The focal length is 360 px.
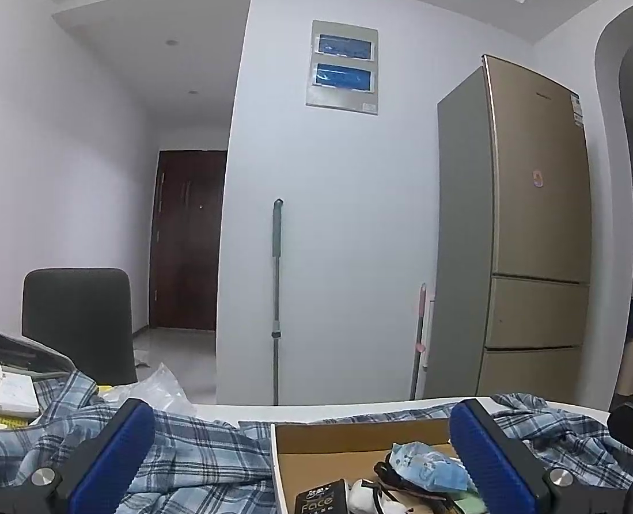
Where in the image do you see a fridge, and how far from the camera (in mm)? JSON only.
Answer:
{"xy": [523, 255], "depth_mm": 1063}

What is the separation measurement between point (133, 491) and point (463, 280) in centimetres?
128.1

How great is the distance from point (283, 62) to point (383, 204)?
2.647ft

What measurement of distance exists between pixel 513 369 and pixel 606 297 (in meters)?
0.704

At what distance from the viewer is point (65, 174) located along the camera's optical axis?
193.0 cm

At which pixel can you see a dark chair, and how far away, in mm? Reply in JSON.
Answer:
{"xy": [79, 324], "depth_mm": 832}

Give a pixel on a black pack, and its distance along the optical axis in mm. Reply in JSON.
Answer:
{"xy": [321, 509], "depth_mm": 225}

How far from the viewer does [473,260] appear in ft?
3.956

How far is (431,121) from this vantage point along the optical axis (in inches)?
60.95

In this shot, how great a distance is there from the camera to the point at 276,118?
146.3 centimetres

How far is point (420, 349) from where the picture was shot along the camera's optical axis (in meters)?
1.131

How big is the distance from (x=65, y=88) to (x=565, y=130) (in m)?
2.760

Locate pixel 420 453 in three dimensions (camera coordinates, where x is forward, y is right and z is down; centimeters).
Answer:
(27.2, 9.5, 17.3)

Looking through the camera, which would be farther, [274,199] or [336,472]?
[274,199]

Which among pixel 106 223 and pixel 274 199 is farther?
pixel 106 223

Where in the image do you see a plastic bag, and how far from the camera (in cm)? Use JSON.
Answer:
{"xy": [157, 388], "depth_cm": 37.6}

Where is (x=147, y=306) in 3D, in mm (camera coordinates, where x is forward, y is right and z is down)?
(3840, -2011, 552)

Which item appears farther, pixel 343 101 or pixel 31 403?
pixel 343 101

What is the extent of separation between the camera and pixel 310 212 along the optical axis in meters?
1.474

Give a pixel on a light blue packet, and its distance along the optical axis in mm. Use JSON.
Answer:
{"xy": [431, 465], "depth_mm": 246}

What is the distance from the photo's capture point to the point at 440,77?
156.0cm

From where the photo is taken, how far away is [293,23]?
1.472 metres
